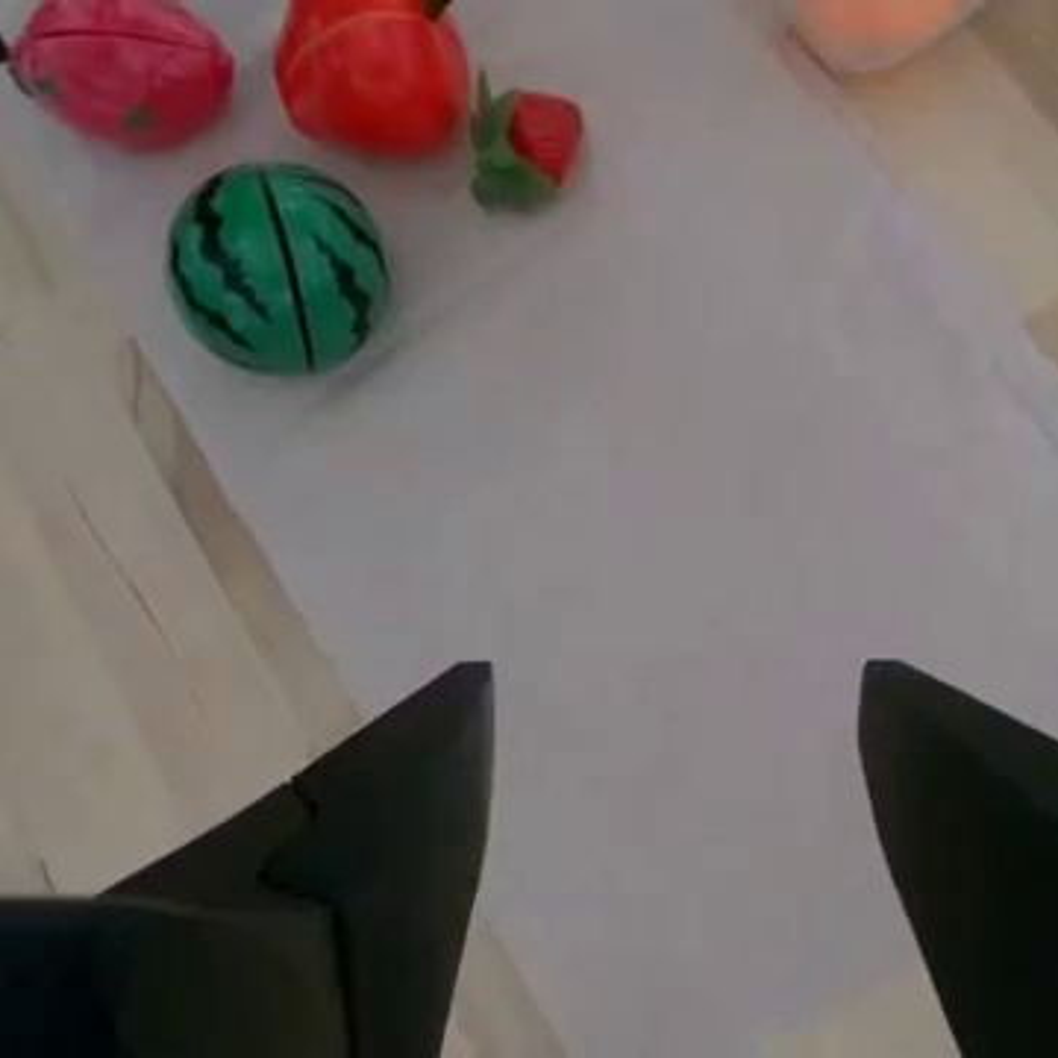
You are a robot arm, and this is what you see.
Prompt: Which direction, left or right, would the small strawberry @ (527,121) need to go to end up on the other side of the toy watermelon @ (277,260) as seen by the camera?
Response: left

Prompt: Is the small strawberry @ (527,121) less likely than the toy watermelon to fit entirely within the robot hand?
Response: no

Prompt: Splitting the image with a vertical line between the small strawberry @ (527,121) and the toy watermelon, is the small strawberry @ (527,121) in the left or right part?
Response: right

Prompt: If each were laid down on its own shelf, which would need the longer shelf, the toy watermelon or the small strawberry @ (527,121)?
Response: the toy watermelon

